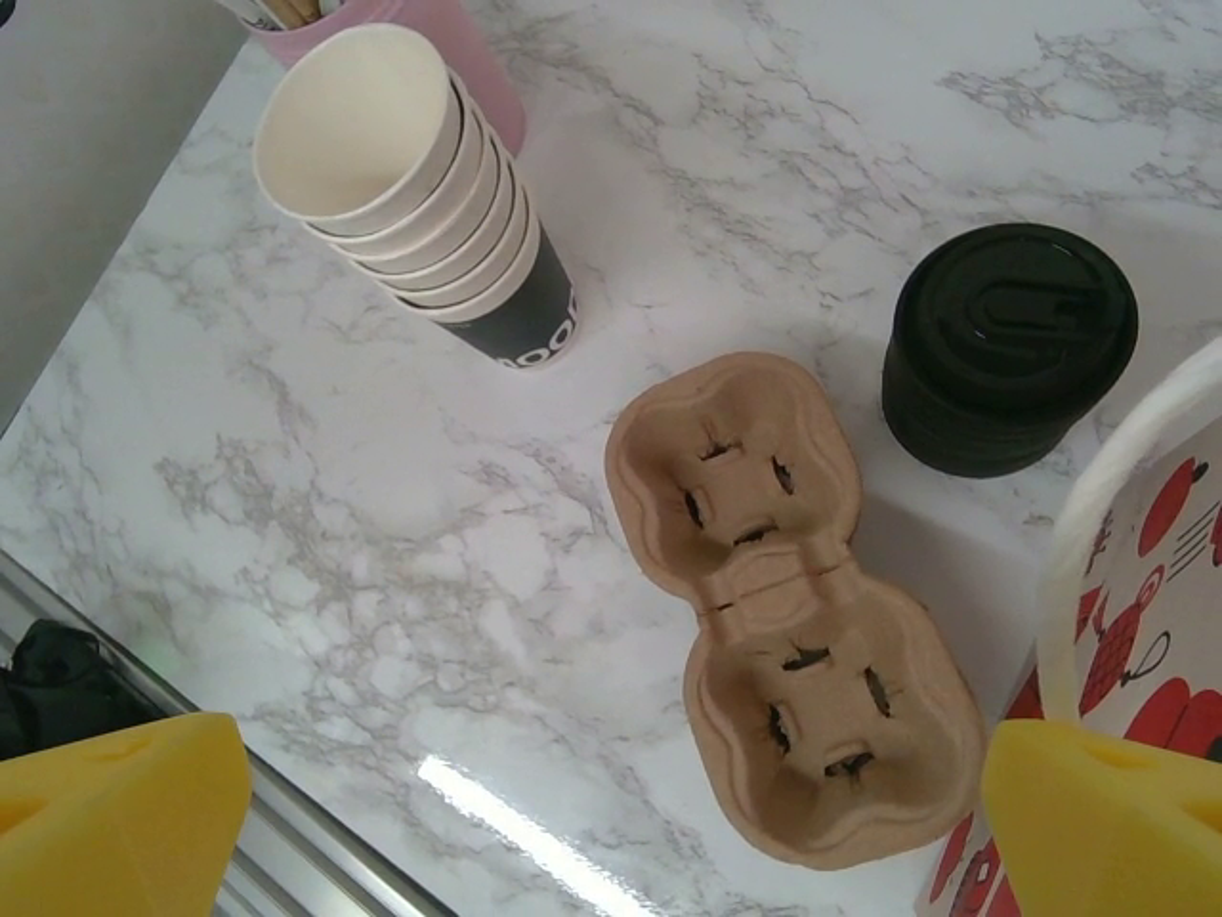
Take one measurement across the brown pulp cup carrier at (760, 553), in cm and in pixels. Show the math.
Physical size ≈ 21.3 cm
Edge pixels: (684, 374), (890, 855)
Size in the image = √((890 − 684)² + (855 − 374)²) = 523 px
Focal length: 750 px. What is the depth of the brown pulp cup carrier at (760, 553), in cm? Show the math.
Distance = focal length × physical size ÷ size in the image = 750 × 21.3 ÷ 523 = 30.5 cm
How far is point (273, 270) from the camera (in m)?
0.55
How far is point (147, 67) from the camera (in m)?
0.62
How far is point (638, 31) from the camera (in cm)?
50.8
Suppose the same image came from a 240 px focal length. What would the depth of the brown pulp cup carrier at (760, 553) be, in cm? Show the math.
Distance = focal length × physical size ÷ size in the image = 240 × 21.3 ÷ 523 = 9.8 cm
